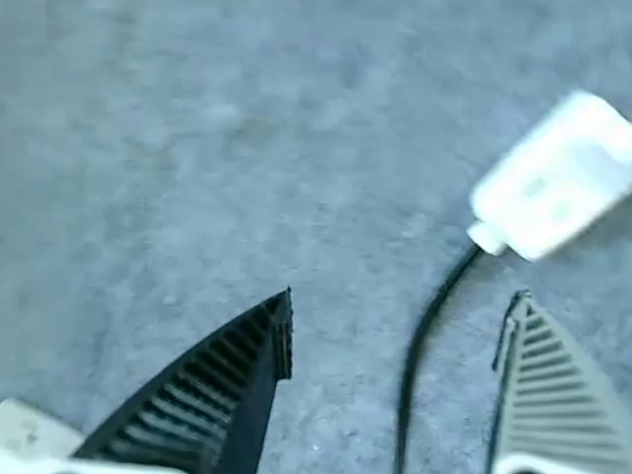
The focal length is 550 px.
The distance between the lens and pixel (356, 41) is 19.2 cm.
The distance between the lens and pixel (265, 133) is 20.9 cm.
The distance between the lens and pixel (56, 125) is 22.8 cm.
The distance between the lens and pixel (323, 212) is 21.3 cm.
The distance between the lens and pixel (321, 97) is 20.0 cm.
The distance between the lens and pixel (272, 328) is 12.1 cm.
